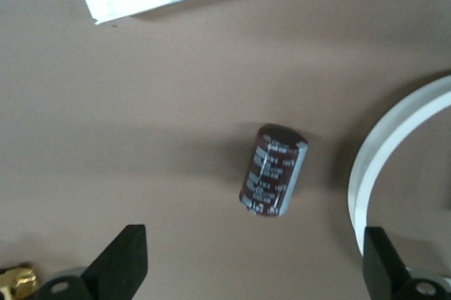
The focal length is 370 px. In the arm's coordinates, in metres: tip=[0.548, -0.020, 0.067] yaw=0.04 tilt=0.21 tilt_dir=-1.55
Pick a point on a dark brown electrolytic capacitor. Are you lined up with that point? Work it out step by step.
Dark brown electrolytic capacitor: at (280, 150)
Spot straight below the gripper: (259, 193)
Offset right in the picture ~ 0.011 m
Offset up in the picture ~ 0.027 m
Picture right, in the arm's axes = (cos(yaw), sin(yaw)) = (cos(0.04), sin(0.04)) = (0.999, 0.040)
Picture up, in the arm's axes = (-sin(yaw), cos(yaw)) = (-0.040, 0.999)
Move = offset right * picture right + offset up * picture up = 0.011 * (0.999, 0.040) + 0.027 * (-0.040, 0.999) = (0.010, 0.027) m
Goal = tip + move = (0.548, -0.020) + (0.010, 0.027) = (0.558, 0.007) m
Distance to move = sqrt(0.010**2 + 0.027**2) = 0.029 m
Lined up (within 0.02 m)? 0.029 >= 0.02, so no
